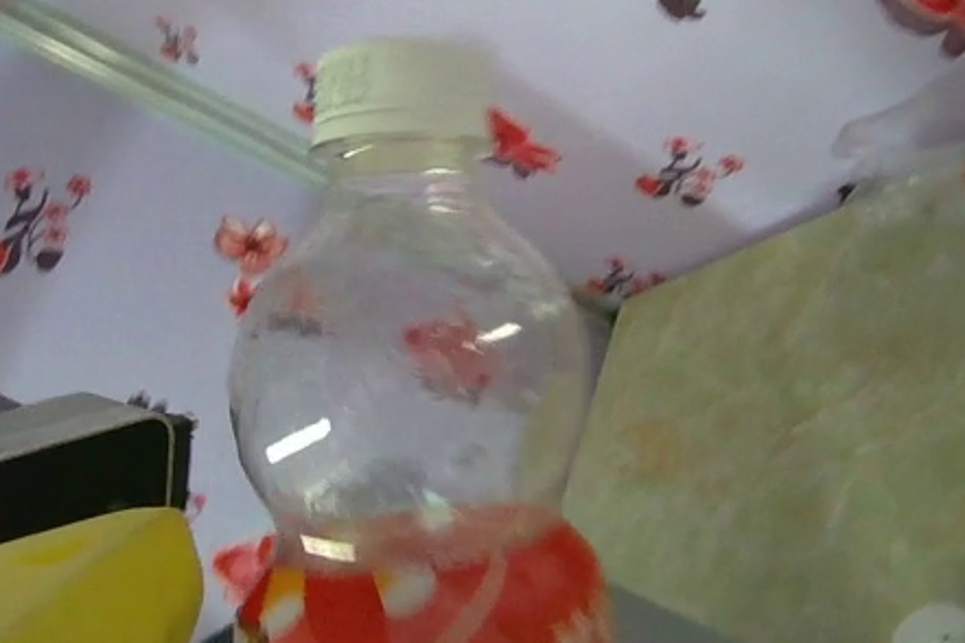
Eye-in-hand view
Would the gripper's straight-line trajectory pass more than 0.01 meters from the long bottle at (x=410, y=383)?
Yes.
Does 0.02 meters of forward motion undershoot the long bottle, in terms of where the gripper's fingertips end up?
Yes.
